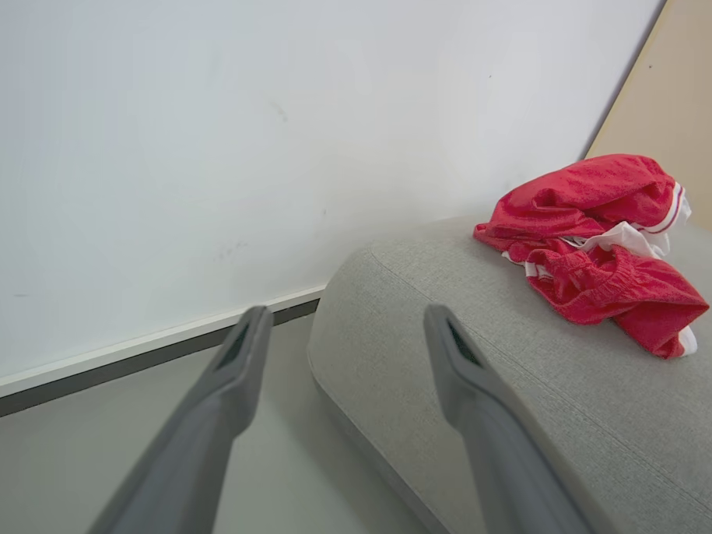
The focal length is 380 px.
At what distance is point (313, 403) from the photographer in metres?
0.671

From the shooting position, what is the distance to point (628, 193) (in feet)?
1.361

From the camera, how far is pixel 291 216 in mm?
697

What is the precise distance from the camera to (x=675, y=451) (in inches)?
12.35

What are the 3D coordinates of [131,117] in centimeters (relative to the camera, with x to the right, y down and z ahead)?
(-26.9, -17.9, 44.3)

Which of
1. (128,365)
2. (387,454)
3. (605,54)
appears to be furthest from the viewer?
(605,54)

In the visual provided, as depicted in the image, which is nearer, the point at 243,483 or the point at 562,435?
the point at 562,435

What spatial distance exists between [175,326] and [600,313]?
62.0cm

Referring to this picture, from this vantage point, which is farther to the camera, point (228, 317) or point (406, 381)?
point (228, 317)

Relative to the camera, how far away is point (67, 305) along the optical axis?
49.8 centimetres

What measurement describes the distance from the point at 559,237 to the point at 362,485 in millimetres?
445

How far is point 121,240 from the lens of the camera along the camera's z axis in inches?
19.94

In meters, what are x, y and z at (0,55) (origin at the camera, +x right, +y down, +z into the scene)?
(-0.339, -0.203, 0.338)

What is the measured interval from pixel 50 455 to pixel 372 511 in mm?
459

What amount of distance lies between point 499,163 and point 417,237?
71.9 cm

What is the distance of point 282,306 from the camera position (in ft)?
2.601

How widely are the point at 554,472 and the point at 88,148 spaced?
532 millimetres

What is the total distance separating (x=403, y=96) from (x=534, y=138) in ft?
2.150

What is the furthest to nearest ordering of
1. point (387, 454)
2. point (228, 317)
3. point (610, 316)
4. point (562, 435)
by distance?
point (228, 317), point (387, 454), point (610, 316), point (562, 435)

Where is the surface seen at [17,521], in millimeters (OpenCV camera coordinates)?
(-408, 307, 401)

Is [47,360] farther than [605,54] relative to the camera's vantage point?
No

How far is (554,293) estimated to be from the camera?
42.0cm

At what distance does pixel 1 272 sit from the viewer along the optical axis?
0.423 metres
